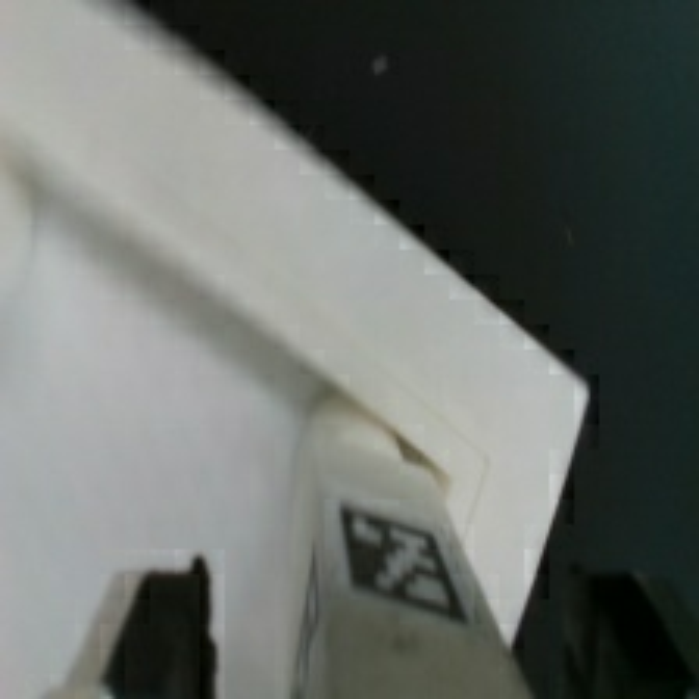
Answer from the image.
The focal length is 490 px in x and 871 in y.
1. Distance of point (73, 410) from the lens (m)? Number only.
0.144
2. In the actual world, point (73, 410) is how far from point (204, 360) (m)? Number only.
0.038
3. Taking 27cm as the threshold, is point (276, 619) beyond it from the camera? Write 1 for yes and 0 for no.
0
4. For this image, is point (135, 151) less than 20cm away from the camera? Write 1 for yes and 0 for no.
1
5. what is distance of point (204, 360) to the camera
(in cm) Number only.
14.6
